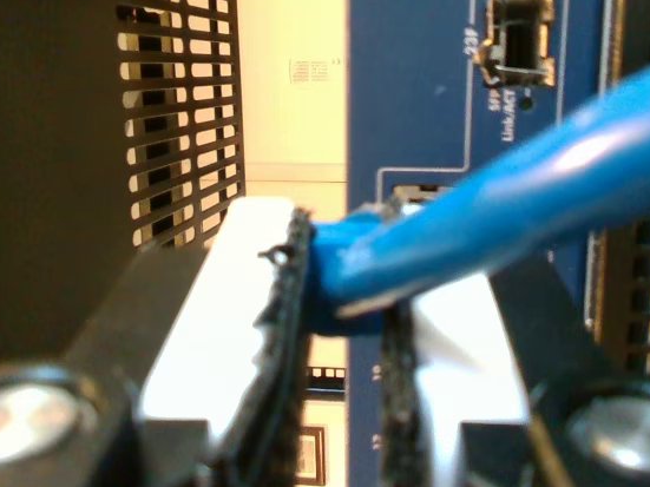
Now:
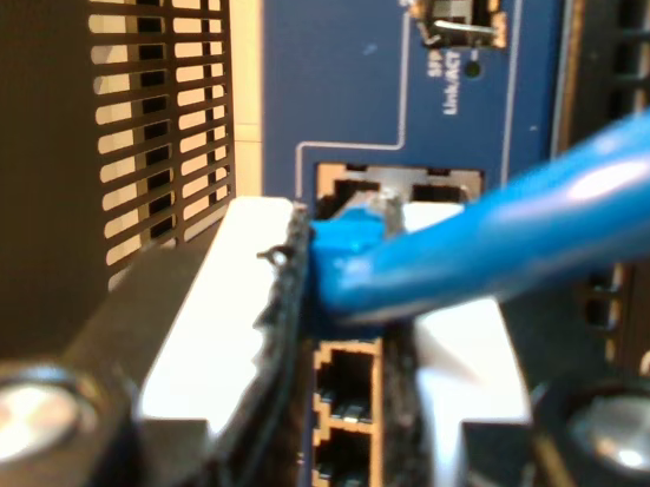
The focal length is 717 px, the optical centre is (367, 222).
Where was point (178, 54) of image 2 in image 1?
[195, 97]
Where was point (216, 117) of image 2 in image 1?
[227, 156]
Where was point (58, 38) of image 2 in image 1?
[94, 85]
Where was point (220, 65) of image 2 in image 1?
[230, 106]
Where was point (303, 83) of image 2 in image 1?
[383, 119]
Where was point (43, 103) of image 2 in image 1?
[82, 145]
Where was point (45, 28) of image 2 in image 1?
[83, 77]
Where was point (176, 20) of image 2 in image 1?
[192, 65]
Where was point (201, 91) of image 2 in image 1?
[212, 132]
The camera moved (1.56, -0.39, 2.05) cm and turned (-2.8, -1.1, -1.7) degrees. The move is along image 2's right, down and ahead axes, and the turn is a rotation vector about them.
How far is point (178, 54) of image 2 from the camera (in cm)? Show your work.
Match in image 1: (195, 97)
Lens distortion: small
With the camera's turn undone = (195, 97) rotated by (2.8, 1.1, 1.7) degrees = (212, 56)
Parallax in x = 212 - 178 = 34 px
Pixels from centre = 212 - 367 = -155 px
Depth = (focal length * move right - pixels from centre * move ahead) / parallax = (717 * 1.56 - (-155) * 2.05) / 34 = (1118.52 - (-317.75)) / 34 = 1436.27 / 34 = 42.2 cm
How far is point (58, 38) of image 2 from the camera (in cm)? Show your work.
Match in image 1: (94, 85)
Lens distortion: small
With the camera's turn undone = (94, 85) rotated by (2.8, 1.1, 1.7) degrees = (111, 42)
Parallax in x = 111 - 58 = 53 px
Pixels from centre = 111 - 367 = -256 px
Depth = (focal length * move right - pixels from centre * move ahead) / parallax = (717 * 1.56 - (-256) * 2.05) / 53 = (1118.52 - (-524.8)) / 53 = 1643.32 / 53 = 31.0 cm
